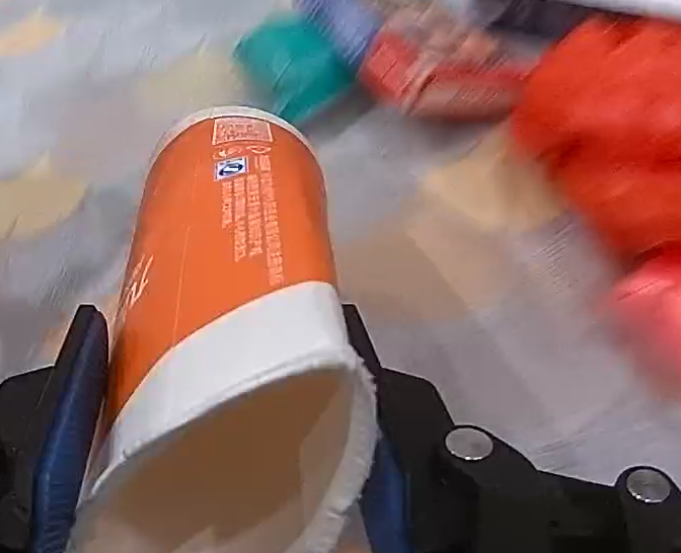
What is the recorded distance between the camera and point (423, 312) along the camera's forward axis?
19.4 centimetres

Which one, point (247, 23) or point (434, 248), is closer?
point (434, 248)

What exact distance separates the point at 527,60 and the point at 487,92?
0.055m

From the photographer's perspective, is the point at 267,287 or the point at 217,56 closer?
the point at 267,287

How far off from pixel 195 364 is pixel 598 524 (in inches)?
2.39

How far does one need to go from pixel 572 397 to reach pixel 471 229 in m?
0.067

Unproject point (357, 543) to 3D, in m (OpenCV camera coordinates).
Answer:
(0.007, 0.072, 0.158)

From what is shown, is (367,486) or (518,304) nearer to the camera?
(367,486)

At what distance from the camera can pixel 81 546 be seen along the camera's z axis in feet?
0.285

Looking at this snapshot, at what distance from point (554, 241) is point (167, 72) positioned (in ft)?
0.642

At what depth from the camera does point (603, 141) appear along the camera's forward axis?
0.534ft

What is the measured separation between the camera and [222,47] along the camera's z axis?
11.28 inches

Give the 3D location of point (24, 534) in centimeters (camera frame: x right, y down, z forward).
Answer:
(-3.6, 3.3, 6.4)

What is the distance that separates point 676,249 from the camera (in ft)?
0.516

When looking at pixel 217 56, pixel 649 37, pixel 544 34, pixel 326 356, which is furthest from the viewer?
pixel 217 56

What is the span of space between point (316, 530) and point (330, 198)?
14.8 cm

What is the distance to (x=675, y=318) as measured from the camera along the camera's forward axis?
6.08 inches

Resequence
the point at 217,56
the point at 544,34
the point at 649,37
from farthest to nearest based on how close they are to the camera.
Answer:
the point at 217,56 > the point at 544,34 > the point at 649,37

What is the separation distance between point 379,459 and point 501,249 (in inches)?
5.06

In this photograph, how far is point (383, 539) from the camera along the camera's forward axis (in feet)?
0.266

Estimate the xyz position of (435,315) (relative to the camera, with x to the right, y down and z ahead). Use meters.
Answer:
(0.030, 0.012, 0.193)

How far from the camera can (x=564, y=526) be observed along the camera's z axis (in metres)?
0.075

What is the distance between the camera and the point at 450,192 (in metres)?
0.218
